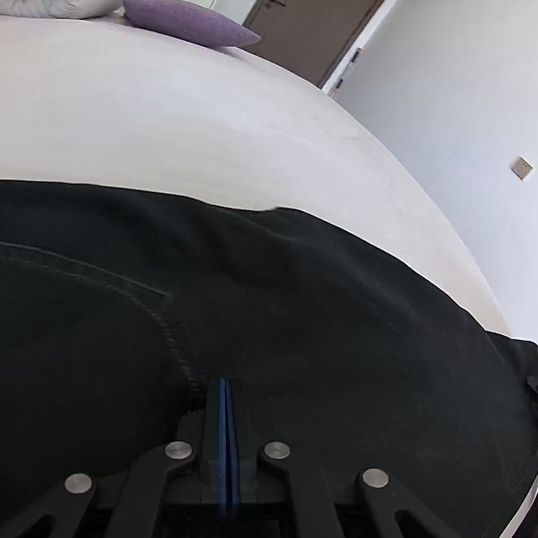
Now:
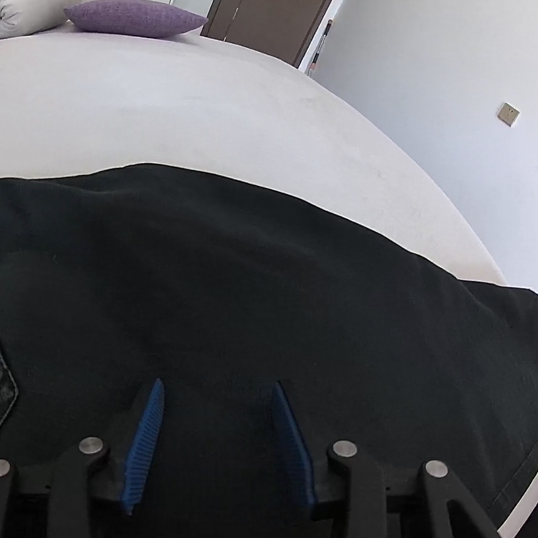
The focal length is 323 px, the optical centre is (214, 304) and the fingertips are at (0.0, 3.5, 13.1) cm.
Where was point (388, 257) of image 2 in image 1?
[447, 312]
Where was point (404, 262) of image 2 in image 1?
[457, 315]
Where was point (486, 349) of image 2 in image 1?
[499, 393]
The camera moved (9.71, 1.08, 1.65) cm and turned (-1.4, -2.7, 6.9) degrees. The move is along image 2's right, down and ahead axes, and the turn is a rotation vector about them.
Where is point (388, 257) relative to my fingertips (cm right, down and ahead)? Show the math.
In image 1: (447, 312)
Lens distortion: too large to triangulate
Estimated depth: about 21.1 cm
Right of the camera: about 12.8 cm
Down from the camera: about -3.4 cm
From the fingertips = (right, down, depth) - fingertips = (12.8, -3.4, 21.1) - (0.0, 3.5, 13.1) = (12.8, -6.9, 8.0) cm
Would closing now pinch that exact spot? no
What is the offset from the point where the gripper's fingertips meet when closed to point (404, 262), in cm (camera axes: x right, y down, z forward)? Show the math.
In image 1: (457, 315)
Lens distortion: too large to triangulate
Estimated depth: about 21.4 cm
Right of the camera: about 14.4 cm
Down from the camera: about -3.2 cm
From the fingertips = (right, down, depth) - fingertips = (14.4, -3.2, 21.4) - (0.0, 3.5, 13.1) = (14.4, -6.7, 8.3) cm
Would closing now pinch that exact spot? no
